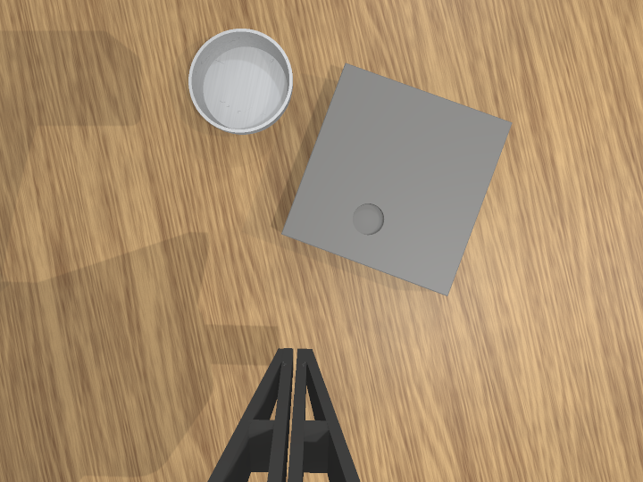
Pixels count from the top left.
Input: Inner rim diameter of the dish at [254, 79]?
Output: Roughly 6.1 centimetres
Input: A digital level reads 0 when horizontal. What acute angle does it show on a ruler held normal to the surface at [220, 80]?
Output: Roughly 90 degrees
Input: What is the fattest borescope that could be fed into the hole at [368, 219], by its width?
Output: Roughly 1.8 centimetres
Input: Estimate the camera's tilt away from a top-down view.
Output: Roughly 2 degrees
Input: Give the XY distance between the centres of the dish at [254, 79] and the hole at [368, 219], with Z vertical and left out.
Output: Roughly 11.7 centimetres
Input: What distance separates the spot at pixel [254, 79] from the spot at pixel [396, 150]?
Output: Roughly 10.7 centimetres
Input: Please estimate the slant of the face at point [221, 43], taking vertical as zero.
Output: Roughly 9 degrees
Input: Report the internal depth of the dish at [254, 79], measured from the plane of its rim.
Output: Roughly 1.6 centimetres
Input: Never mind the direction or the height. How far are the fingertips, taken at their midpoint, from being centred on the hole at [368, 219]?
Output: Roughly 5.3 centimetres
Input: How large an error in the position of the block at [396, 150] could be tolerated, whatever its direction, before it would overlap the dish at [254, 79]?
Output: Roughly 2.6 centimetres
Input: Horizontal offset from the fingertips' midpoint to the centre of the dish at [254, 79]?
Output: Roughly 14.1 centimetres
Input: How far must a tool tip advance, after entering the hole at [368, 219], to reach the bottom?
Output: Roughly 0.3 centimetres
